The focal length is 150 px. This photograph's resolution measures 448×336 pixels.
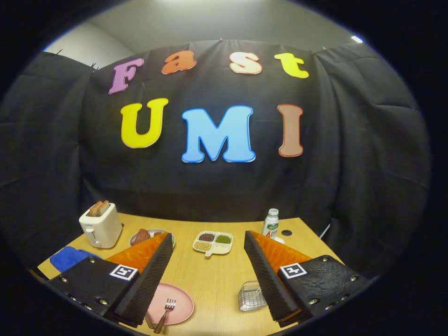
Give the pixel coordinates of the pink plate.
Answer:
(180, 298)

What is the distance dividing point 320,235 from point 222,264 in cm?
71.4

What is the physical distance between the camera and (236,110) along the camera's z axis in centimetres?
70.3

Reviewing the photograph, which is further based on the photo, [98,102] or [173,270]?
[98,102]

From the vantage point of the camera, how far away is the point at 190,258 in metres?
0.47

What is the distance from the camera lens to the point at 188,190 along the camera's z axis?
786 mm

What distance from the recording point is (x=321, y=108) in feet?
2.25

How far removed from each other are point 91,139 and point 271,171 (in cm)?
115.5

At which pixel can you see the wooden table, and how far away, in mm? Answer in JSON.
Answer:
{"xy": [216, 280], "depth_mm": 356}

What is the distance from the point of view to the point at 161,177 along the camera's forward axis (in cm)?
77.5

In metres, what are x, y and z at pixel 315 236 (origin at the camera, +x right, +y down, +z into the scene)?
(0.457, 0.369, 0.576)

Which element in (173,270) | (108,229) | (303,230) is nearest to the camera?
(173,270)

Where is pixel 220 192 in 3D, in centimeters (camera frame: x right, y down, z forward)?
(-1.5, 14.5, 78.4)

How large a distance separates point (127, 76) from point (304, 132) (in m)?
1.12

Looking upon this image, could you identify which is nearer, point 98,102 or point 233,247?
point 233,247

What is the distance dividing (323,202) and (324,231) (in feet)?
0.71

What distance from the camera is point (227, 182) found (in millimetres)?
773

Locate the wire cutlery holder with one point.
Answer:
(251, 296)

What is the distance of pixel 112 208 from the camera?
0.54 meters

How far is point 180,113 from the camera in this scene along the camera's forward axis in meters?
0.71
